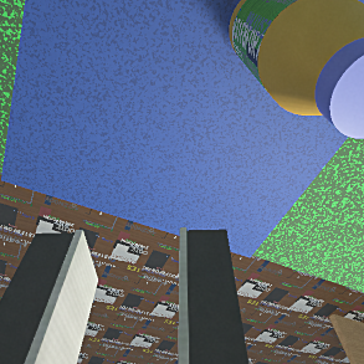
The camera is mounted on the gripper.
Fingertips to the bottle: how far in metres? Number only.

0.094

